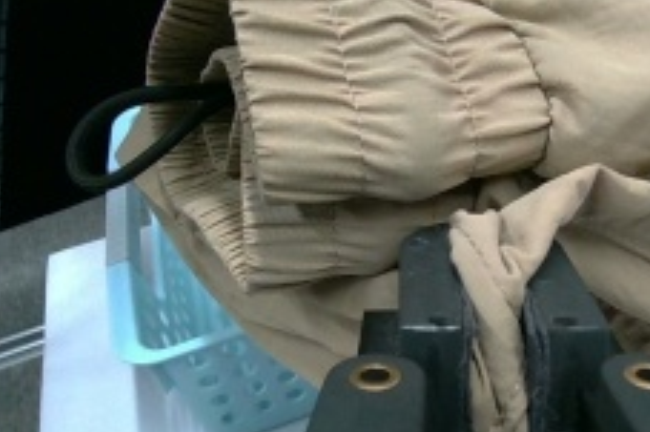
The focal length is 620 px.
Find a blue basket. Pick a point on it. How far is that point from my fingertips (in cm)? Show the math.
Where the fingertips would meet: at (468, 273), depth: about 11.2 cm
Blue basket: at (236, 376), depth: about 26.3 cm
Ahead = object depth - fingertip depth = 26.3 - 11.2 = 15.1 cm
Right of the fingertips: about -8.6 cm
Down from the fingertips: about 5.2 cm
Distance = sqrt(ahead^2 + right^2 + down^2) = sqrt(15.1^2 + (-8.6)^2 + 5.2^2) = 18.1 cm
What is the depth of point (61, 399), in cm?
32.7
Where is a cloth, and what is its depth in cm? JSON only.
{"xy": [536, 72], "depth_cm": 11.1}
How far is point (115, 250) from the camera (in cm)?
28.4
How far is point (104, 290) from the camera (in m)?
0.385
